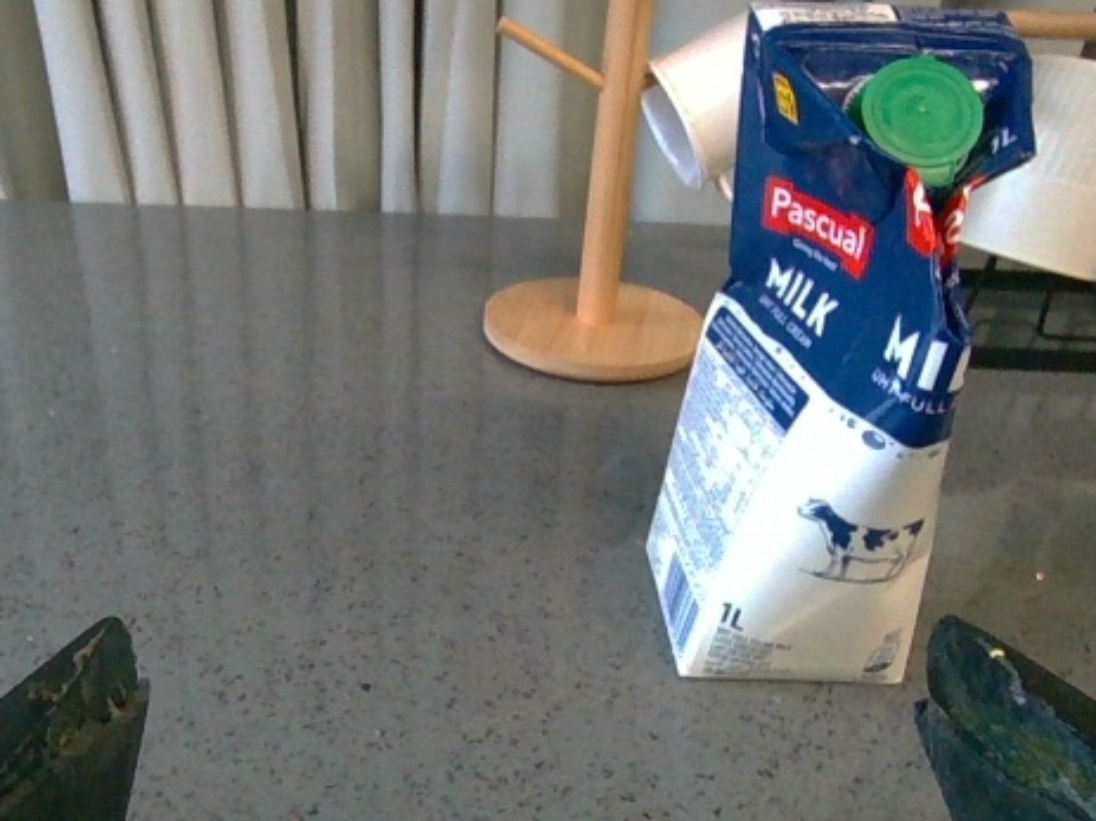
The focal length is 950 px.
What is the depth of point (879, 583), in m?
0.27
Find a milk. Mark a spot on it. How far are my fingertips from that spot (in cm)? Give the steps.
Where the fingertips would meet: pixel (513, 631), depth: about 10.2 cm
Milk: pixel (832, 348), depth: about 25.2 cm
Ahead = object depth - fingertip depth = 25.2 - 10.2 = 15.0 cm
Right of the fingertips: about 9.9 cm
Down from the fingertips: about -4.4 cm
Straight-line distance = sqrt(ahead^2 + right^2 + down^2) = sqrt(15.0^2 + 9.9^2 + (-4.4)^2) = 18.5 cm
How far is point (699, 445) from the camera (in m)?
0.32
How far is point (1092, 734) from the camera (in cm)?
7.8
